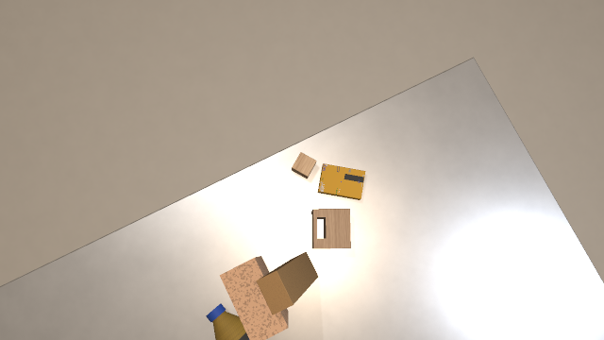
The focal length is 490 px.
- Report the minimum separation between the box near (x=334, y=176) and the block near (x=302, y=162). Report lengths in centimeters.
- 1.2 centimeters
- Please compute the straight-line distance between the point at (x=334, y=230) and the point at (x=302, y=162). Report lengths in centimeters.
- 12.5 centimeters
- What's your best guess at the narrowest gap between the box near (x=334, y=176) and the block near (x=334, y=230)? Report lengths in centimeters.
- 2.2 centimeters
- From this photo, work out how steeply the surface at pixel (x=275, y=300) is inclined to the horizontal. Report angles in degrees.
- 13°
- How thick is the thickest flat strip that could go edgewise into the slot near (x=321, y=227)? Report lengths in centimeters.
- 1.4 centimeters
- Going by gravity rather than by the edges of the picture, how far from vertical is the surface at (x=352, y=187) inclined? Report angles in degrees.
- 90°
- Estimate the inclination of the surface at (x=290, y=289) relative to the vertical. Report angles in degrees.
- 15°
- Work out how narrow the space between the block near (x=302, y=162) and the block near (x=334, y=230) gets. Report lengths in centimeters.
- 5.6 centimeters
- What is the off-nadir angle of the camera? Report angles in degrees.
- 9°
